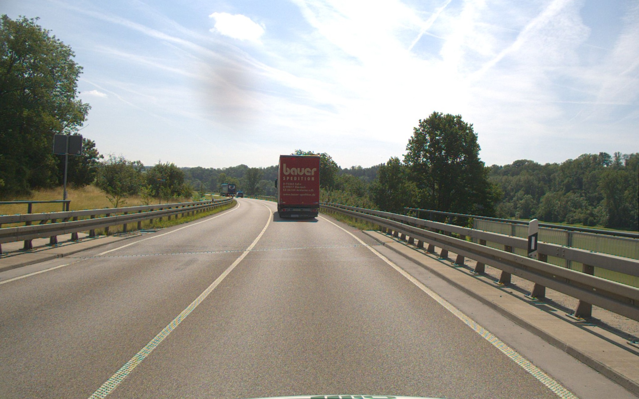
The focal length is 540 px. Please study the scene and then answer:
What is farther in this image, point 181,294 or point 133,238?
point 133,238

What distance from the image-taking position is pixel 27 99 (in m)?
63.7

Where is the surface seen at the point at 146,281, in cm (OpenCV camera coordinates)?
(-315, 144, 952)

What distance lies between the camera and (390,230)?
21397 millimetres

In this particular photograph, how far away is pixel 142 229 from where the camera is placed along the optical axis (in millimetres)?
22550

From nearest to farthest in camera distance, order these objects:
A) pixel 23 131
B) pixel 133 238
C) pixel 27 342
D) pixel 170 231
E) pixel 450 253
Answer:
pixel 27 342, pixel 450 253, pixel 133 238, pixel 170 231, pixel 23 131

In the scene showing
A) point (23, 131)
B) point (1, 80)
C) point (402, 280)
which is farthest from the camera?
point (23, 131)

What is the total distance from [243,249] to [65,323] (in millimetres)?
9091

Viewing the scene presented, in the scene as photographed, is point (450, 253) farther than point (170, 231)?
No

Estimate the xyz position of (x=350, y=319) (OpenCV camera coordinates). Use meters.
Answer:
(0.33, 1.47, 6.70)

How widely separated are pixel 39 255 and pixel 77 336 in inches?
300

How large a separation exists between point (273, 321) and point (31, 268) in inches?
273

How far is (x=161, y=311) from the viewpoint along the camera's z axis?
7.11 meters

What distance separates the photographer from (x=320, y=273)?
10.9 m

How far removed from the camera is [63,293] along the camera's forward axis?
8.29m

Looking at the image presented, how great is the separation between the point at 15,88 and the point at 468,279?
6631 centimetres

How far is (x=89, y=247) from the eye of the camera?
14.6 m

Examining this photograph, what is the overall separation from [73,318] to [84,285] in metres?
2.62

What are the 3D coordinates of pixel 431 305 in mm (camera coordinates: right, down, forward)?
(1524, 1485, 7660)

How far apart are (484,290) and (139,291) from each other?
17.9 feet

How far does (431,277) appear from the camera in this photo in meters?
10.4

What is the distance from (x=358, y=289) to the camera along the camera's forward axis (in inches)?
352
